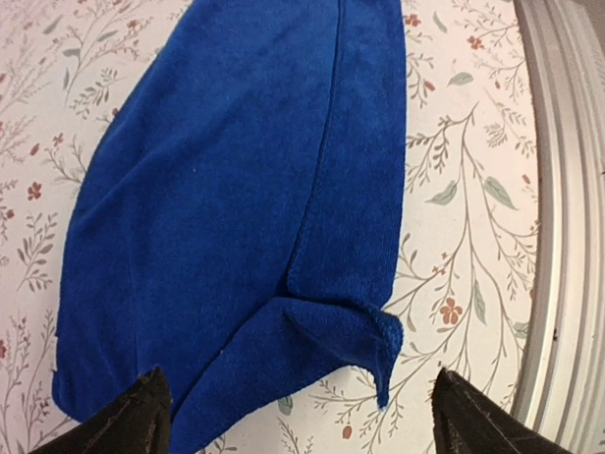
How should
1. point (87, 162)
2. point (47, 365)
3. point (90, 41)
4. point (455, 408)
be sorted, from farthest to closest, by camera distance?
1. point (90, 41)
2. point (87, 162)
3. point (47, 365)
4. point (455, 408)

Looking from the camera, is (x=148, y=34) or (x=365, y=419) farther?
(x=148, y=34)

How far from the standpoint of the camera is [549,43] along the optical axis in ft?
0.843

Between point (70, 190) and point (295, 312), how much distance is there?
183 mm

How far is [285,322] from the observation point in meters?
0.181

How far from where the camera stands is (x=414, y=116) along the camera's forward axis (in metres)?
0.224

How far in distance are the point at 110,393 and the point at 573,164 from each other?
0.392 m

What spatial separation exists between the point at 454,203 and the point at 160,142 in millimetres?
203

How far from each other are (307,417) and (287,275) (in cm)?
8.6

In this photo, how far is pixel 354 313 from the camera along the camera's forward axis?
6.75 inches

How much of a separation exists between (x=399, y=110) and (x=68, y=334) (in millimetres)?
274

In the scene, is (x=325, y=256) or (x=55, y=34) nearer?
(x=325, y=256)

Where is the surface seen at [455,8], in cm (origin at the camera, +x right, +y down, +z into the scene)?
(15.1, -21.5, 25.9)

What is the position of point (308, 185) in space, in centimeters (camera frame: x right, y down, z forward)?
(0.4, -2.6, 20.7)

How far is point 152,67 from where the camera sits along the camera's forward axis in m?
0.223

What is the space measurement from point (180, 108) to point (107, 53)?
11.2cm

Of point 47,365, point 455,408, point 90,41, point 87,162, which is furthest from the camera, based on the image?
point 90,41

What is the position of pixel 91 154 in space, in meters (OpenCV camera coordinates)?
(-0.156, -0.053, 0.211)

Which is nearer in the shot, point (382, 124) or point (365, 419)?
point (365, 419)

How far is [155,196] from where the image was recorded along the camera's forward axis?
20.0 cm

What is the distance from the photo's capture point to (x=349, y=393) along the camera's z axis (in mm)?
179

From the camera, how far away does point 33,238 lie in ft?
0.638

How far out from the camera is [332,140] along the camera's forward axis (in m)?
0.213
